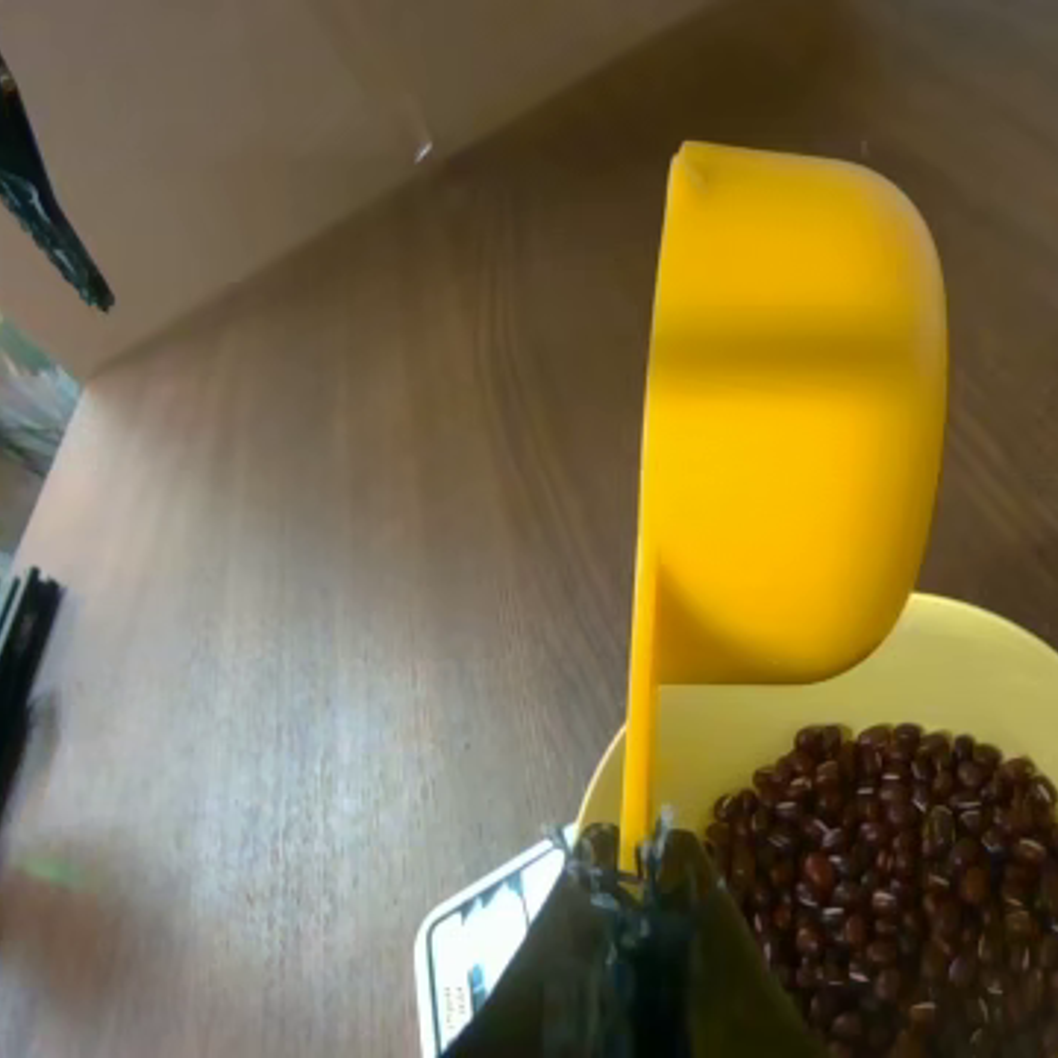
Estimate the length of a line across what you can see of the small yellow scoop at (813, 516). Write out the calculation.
True size ≈ 3.0 cm
Opposite edges: (642, 505), (926, 524)
Size in the image = √((926 - 642)² + (524 - 505)²) = 285 px
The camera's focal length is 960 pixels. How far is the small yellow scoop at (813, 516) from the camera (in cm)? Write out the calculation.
Distance = focal length · true size / size in the image = 960 · 3.0 / 285 = 10.1 cm
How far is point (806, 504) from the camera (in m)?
0.096
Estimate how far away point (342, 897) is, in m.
0.348
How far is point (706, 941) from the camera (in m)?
0.069
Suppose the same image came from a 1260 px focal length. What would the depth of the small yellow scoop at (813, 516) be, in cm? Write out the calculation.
Distance = focal length · true size / size in the image = 1260 · 3.0 / 285 = 13.3 cm
